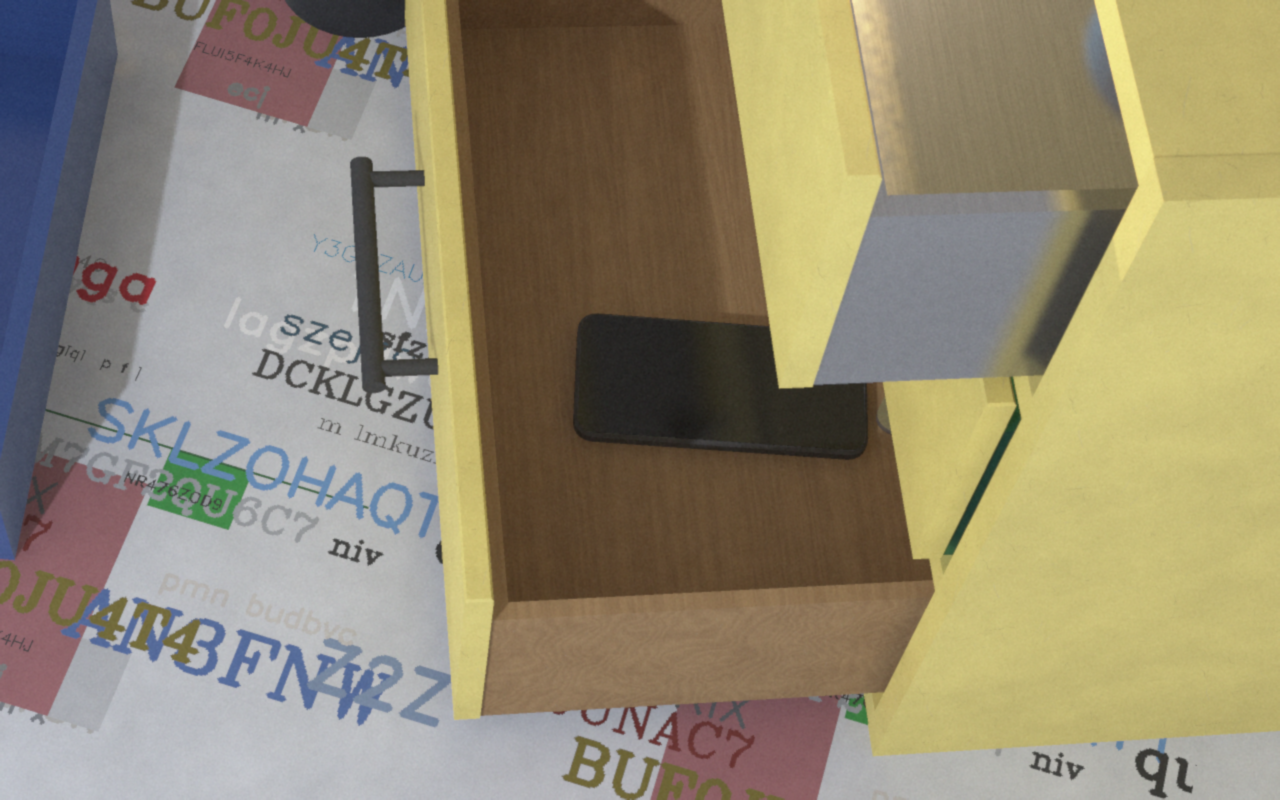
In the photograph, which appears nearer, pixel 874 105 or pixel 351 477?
pixel 874 105

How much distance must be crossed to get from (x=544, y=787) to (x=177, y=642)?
186 mm

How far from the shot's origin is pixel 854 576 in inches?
45.78

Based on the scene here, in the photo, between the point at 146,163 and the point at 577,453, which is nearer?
the point at 577,453

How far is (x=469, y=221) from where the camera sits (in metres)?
1.11

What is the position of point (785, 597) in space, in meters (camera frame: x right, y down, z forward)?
(0.063, 0.085, 1.036)

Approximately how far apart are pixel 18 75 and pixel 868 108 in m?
0.66

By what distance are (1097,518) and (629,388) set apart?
32.5cm

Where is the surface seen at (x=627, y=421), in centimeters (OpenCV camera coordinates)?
(-0.6, 1.1, 118.2)

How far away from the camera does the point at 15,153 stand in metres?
1.25

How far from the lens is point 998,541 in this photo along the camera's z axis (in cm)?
93.5

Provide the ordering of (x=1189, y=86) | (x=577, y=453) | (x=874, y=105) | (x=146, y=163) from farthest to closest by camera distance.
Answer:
(x=146, y=163) > (x=577, y=453) > (x=874, y=105) > (x=1189, y=86)

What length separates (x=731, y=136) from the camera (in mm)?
1281

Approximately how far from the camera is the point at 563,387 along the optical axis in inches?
47.12

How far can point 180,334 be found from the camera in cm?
121.1

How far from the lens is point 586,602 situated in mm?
1025

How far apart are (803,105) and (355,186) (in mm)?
410

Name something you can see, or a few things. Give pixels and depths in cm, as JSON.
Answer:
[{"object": "phone", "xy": [705, 391], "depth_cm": 119.4}]
